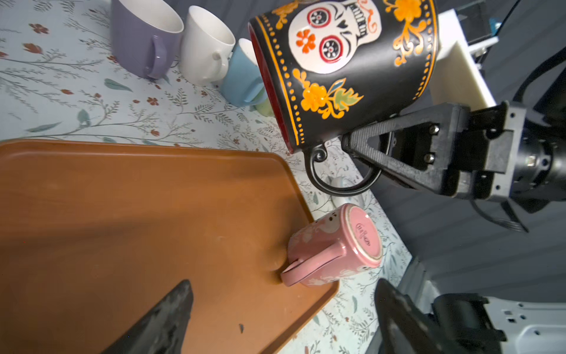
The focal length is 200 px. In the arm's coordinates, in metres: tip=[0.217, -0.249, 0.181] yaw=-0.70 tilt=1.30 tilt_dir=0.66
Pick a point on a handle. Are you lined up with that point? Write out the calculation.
Handle: at (301, 268)
Going straight down, the gripper lands at: (179, 337)
Gap right in the image ≈ 0.108 m
Gap up in the image ≈ 0.065 m
Image right, in the arm's axes = (cos(yaw), sin(yaw)) = (cos(-0.70), sin(-0.70)) = (0.765, -0.644)
Image up, in the arm's axes = (-sin(yaw), cos(yaw)) = (0.644, 0.765)
Move = gap right × image right + gap up × image up = 0.108 × (0.765, -0.644) + 0.065 × (0.644, 0.765) = (0.124, -0.020) m
Target = tip + move = (0.217, -0.249) + (0.124, -0.020) = (0.341, -0.269) m
Distance to move = √(0.124² + (-0.020)²) = 0.126 m
Lined up (within 0.02 m)? 0.126 ≥ 0.02, so no
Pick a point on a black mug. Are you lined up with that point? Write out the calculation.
Black mug: at (346, 57)
Going straight down, the gripper lands at: (179, 337)
Gap right in the image ≈ -0.003 m
Gap up in the image ≈ 0.109 m
Image right, in the arm's axes = (cos(yaw), sin(yaw)) = (cos(-0.70), sin(-0.70)) = (0.765, -0.644)
Image up, in the arm's axes = (-sin(yaw), cos(yaw)) = (0.644, 0.765)
Move = gap right × image right + gap up × image up = -0.003 × (0.765, -0.644) + 0.109 × (0.644, 0.765) = (0.068, 0.085) m
Target = tip + move = (0.217, -0.249) + (0.068, 0.085) = (0.285, -0.164) m
Distance to move = √(0.068² + 0.085²) = 0.109 m
Lined up (within 0.02 m)? 0.109 ≥ 0.02, so no
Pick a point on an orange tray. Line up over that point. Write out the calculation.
Orange tray: at (121, 220)
Going straight down, the gripper lands at: (179, 337)
Gap right in the image ≈ -0.090 m
Gap up in the image ≈ 0.085 m
Image right, in the arm's axes = (cos(yaw), sin(yaw)) = (cos(-0.70), sin(-0.70)) = (0.765, -0.644)
Image up, in the arm's axes = (-sin(yaw), cos(yaw)) = (0.644, 0.765)
Move = gap right × image right + gap up × image up = -0.090 × (0.765, -0.644) + 0.085 × (0.644, 0.765) = (-0.014, 0.123) m
Target = tip + move = (0.217, -0.249) + (-0.014, 0.123) = (0.203, -0.126) m
Distance to move = √((-0.014)² + 0.123²) = 0.124 m
Lined up before the move (within 0.02 m)? 0.124 ≥ 0.02, so no
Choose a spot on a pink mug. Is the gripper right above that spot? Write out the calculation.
Pink mug: at (335, 248)
Going straight down, the gripper lands at: (179, 337)
Gap right in the image ≈ 0.133 m
Gap up in the image ≈ 0.082 m
Image right, in the arm's axes = (cos(yaw), sin(yaw)) = (cos(-0.70), sin(-0.70)) = (0.765, -0.644)
Image up, in the arm's axes = (-sin(yaw), cos(yaw)) = (0.644, 0.765)
Move = gap right × image right + gap up × image up = 0.133 × (0.765, -0.644) + 0.082 × (0.644, 0.765) = (0.155, -0.023) m
Target = tip + move = (0.217, -0.249) + (0.155, -0.023) = (0.372, -0.272) m
Distance to move = √(0.155² + (-0.023)²) = 0.157 m
Lined up (within 0.02 m)? 0.157 ≥ 0.02, so no
